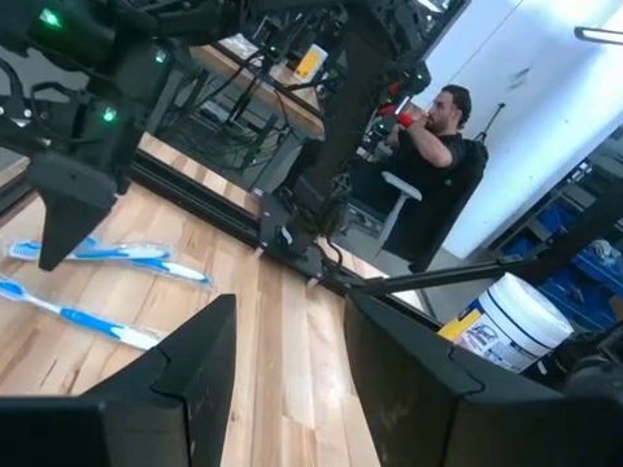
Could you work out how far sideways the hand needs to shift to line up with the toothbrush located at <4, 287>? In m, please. 0.243 m left
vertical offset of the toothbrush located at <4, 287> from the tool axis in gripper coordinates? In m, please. 0.118 m down
